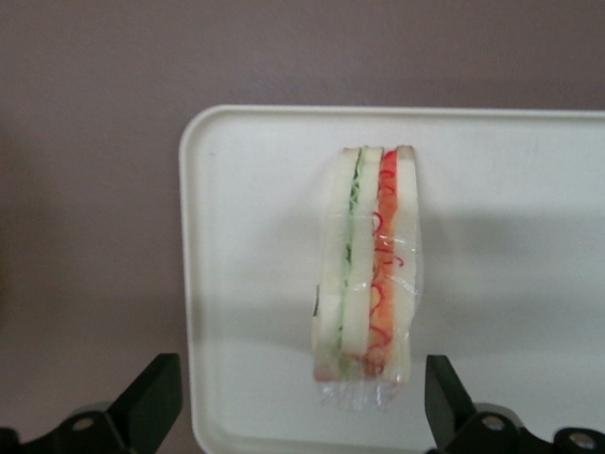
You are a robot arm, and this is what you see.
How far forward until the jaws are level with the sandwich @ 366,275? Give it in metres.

about 0.050 metres

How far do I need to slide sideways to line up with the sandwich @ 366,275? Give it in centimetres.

right: 2.7 centimetres

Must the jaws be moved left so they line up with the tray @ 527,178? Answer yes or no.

no

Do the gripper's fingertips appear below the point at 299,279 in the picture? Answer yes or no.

yes

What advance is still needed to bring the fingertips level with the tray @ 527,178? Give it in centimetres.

about 11.9 centimetres

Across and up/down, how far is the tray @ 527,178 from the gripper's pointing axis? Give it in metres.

right: 0.137 metres; up: 0.065 metres

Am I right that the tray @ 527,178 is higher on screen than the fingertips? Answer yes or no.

yes

